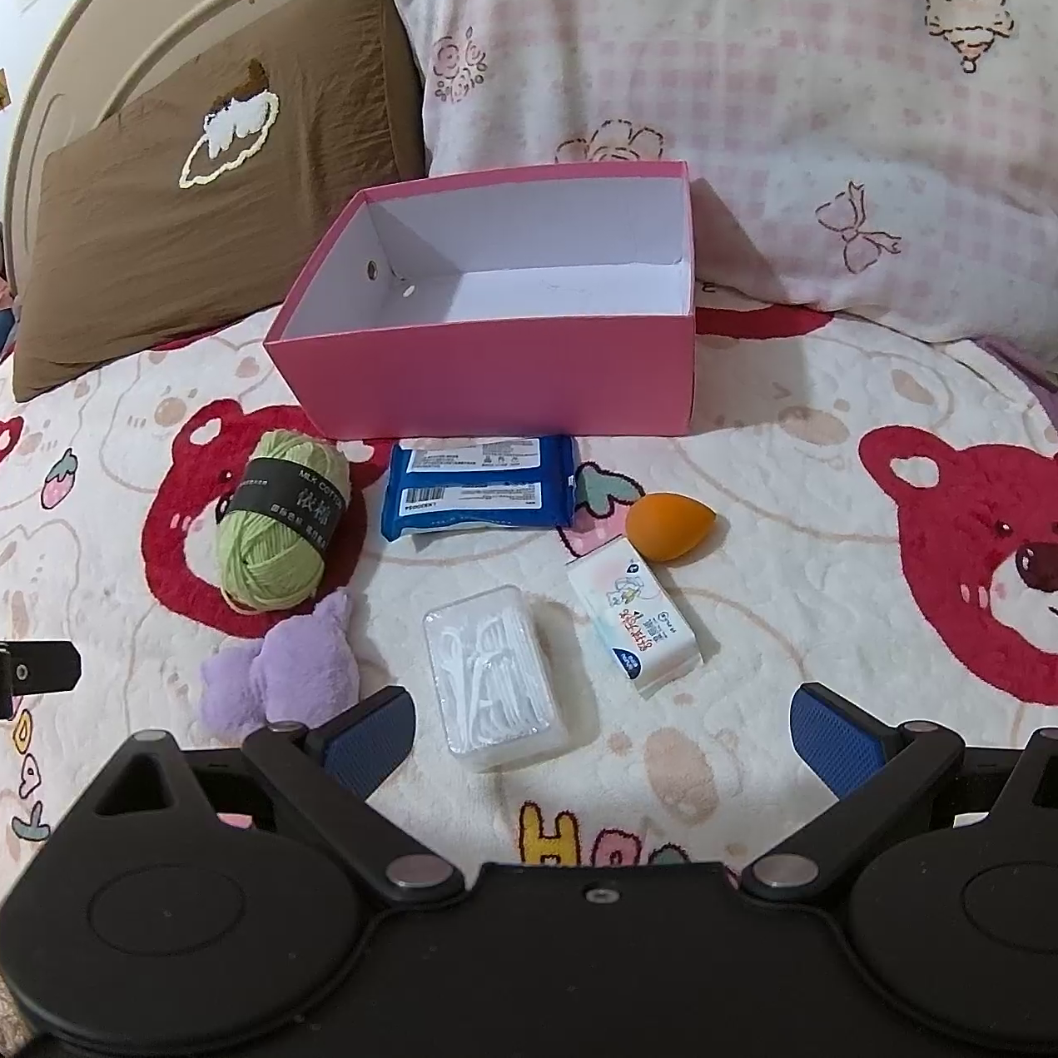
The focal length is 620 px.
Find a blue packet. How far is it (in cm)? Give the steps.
Location: (505, 481)
Edge pixels: (384, 492), (573, 483)
Apparent size = √((573 - 384)² + (492 - 483)²) = 189 px
Actual size ≈ 12.4 cm
Distance from the camera = focal length · actual size / apparent size = 620 · 12.4 / 189 = 40.7 cm
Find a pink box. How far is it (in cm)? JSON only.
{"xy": [519, 300], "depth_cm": 50.0}
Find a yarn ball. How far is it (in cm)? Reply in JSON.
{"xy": [270, 567], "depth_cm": 33.0}
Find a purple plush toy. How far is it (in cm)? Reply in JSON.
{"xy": [302, 673], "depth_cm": 30.6}
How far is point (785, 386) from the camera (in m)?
0.431
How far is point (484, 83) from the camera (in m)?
0.403
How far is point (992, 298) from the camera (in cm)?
39.3
